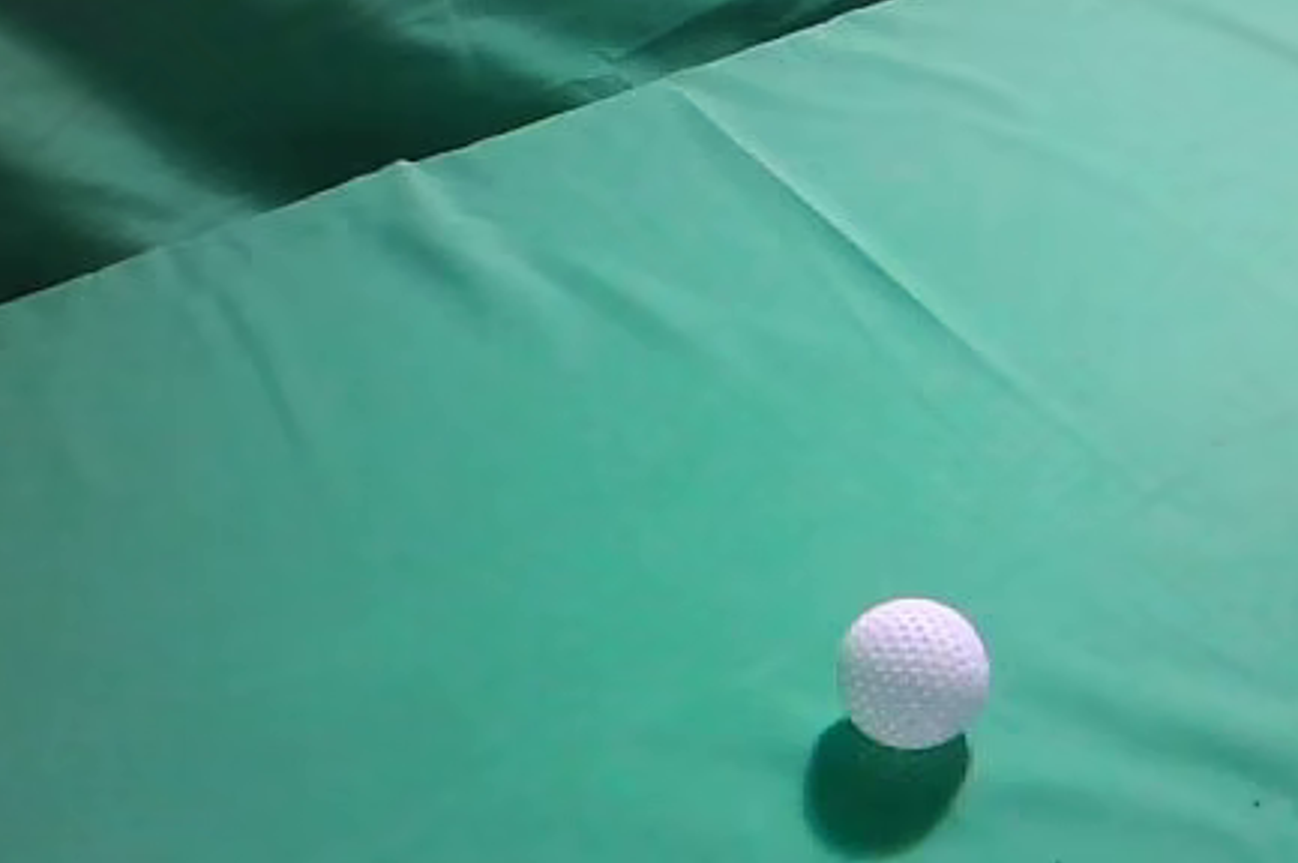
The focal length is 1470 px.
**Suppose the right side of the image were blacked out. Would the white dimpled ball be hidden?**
yes

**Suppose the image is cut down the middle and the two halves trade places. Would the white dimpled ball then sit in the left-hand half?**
yes

